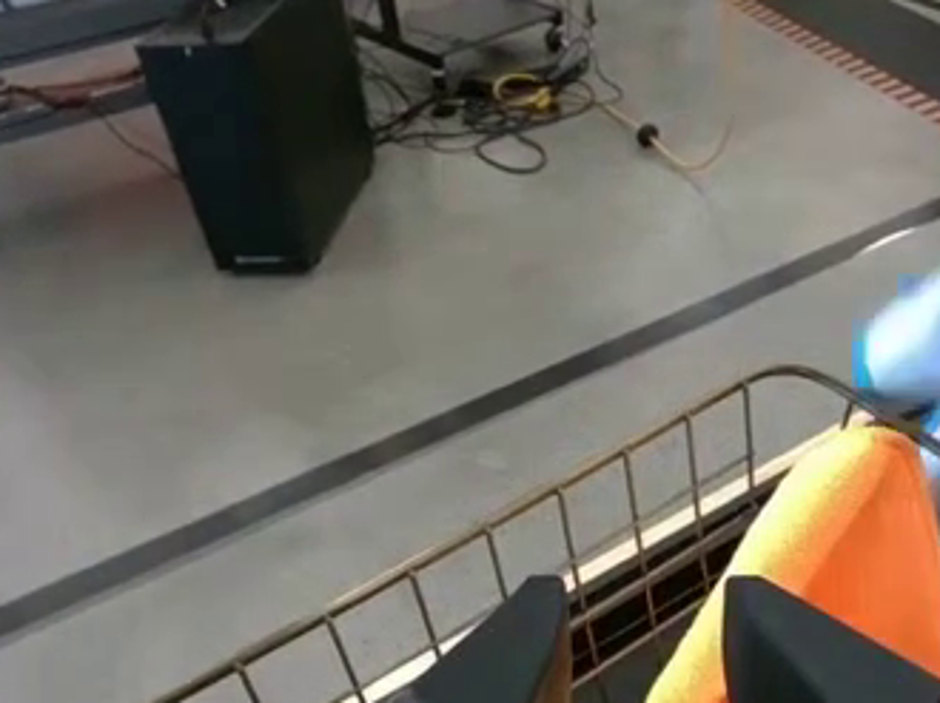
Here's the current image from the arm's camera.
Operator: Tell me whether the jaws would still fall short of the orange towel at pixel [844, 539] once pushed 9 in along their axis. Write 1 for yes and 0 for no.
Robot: 0
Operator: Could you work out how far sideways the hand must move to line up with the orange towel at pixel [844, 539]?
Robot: To line the gripper up with the orange towel at pixel [844, 539], it needs to move 8.1 cm to the right.
